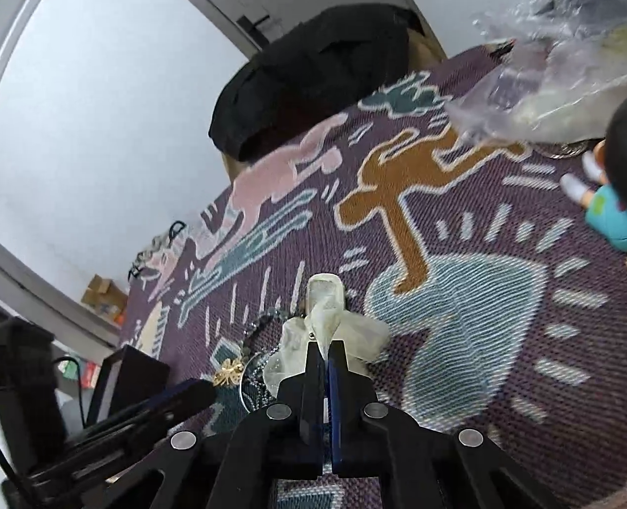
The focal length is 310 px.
Query: At what distance from the camera does pixel [264, 69] appear (m)? Just the number.
Result: 0.544
Query: What distance separates pixel [396, 212] from the camera (m)? Just the number.
Result: 0.230
Query: Need depth of pixel [223, 424] from the camera. Use m. Just the number.
Result: 0.206
Query: what is the distance from camera to pixel [173, 180] minus the distance to pixel [496, 156]
Use m. Just the number.
Result: 1.525
Query: Which is farther away in this picture, pixel [209, 198] or pixel [511, 383]?
Result: pixel [209, 198]
Query: What's the 3D distance pixel [173, 180] to pixel [511, 383] (m)? Just the number.
Result: 1.944
Query: Q: distance between pixel [496, 156] and pixel [209, 198] (m)? Just the number.
Result: 1.838
